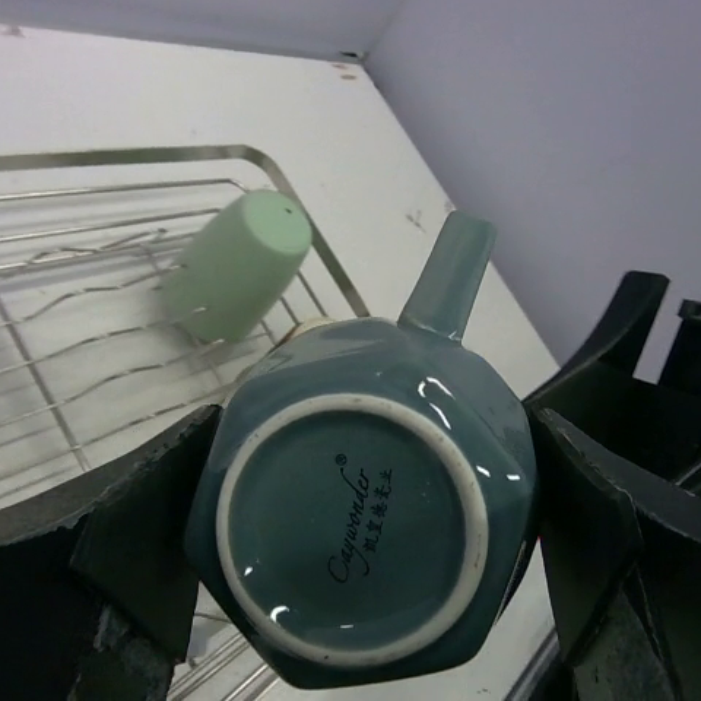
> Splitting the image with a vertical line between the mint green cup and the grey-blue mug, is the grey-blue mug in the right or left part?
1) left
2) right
2) right
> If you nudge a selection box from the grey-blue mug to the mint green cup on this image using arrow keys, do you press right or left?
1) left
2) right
1) left
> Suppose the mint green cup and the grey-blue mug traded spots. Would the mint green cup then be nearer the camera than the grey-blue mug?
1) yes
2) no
1) yes
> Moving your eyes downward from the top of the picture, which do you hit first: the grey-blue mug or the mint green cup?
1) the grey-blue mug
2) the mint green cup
2) the mint green cup
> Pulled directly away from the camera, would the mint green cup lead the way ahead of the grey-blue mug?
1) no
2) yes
2) yes
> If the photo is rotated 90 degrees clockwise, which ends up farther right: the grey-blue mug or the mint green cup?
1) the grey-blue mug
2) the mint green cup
2) the mint green cup
